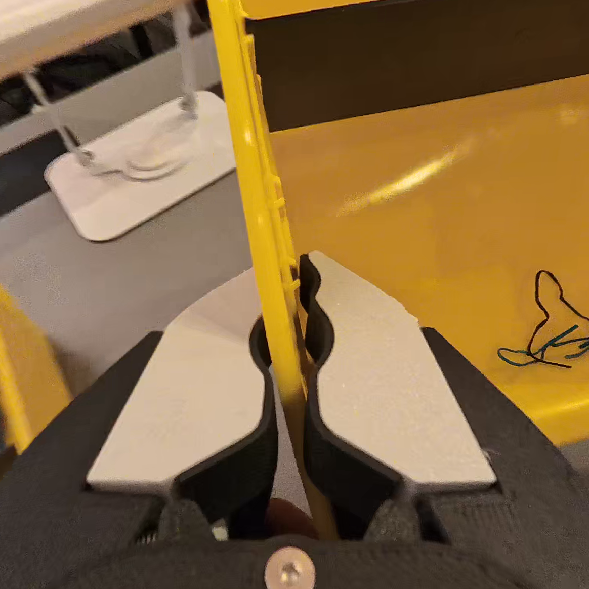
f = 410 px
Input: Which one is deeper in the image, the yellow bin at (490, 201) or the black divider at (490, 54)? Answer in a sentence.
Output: Between the black divider at (490, 54) and the yellow bin at (490, 201), the more distant from the lens is the yellow bin.
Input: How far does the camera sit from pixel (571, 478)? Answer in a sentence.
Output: The depth of pixel (571, 478) is 64 mm.
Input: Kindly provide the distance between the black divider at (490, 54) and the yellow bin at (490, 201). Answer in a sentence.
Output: Taking depth into account, the black divider at (490, 54) and the yellow bin at (490, 201) are 60 mm apart.
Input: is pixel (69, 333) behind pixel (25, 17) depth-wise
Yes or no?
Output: Yes
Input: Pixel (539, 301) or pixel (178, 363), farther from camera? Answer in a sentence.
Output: Between pixel (539, 301) and pixel (178, 363), the more distant from the lens is pixel (539, 301).
